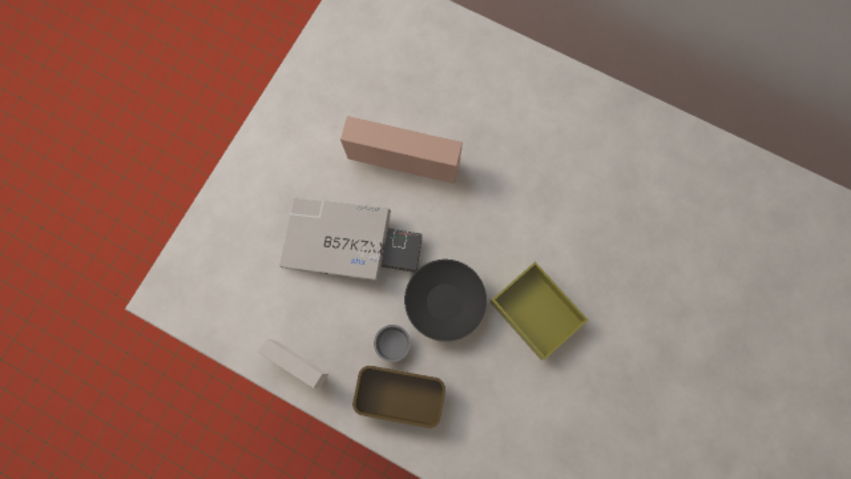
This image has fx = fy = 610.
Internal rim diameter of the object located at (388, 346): 4.4 cm
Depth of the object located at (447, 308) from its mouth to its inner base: 3.0 cm
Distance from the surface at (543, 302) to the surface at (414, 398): 22.1 cm
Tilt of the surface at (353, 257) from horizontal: 11 deg
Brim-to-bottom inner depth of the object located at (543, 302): 2.7 cm
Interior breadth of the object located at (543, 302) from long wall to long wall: 7.4 cm
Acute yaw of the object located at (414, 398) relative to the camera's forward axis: 77 deg
